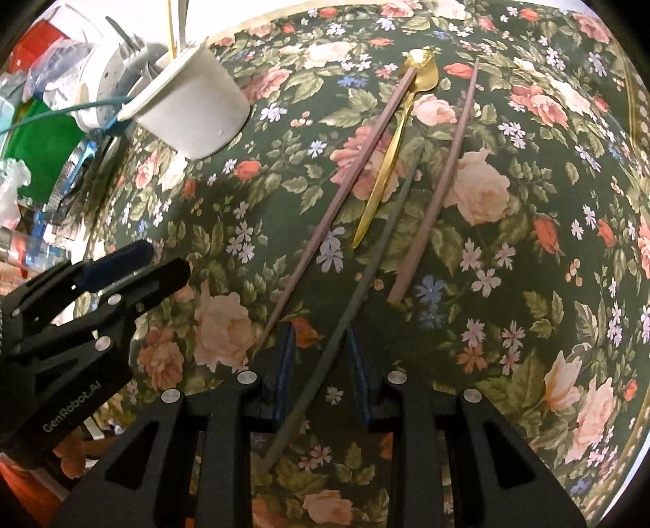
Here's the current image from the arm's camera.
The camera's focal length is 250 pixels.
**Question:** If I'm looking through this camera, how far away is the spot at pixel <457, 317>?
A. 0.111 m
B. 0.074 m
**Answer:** A. 0.111 m

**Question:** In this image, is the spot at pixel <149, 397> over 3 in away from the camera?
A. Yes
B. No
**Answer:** A. Yes

